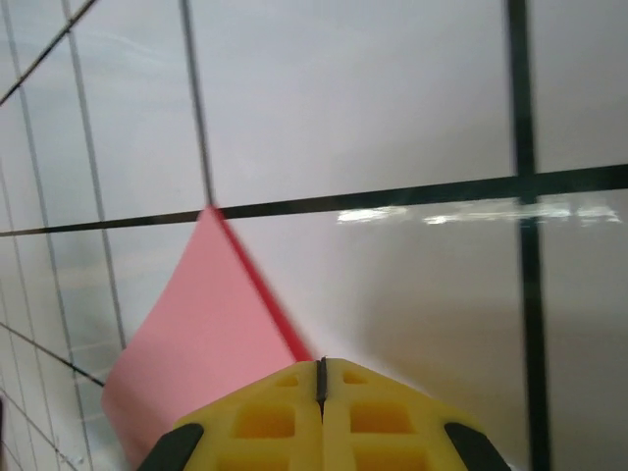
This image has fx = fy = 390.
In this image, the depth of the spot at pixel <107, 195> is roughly 19.3 cm.
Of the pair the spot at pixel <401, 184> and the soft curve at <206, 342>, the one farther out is the soft curve at <206, 342>.
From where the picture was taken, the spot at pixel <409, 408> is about 6.8 cm away.
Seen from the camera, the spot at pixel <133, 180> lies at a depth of 17.1 cm.
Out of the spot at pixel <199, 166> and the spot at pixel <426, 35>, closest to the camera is the spot at pixel <426, 35>.
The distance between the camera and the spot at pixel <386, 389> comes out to 7.4 cm.
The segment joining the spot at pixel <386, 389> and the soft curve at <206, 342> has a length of 9.7 cm.
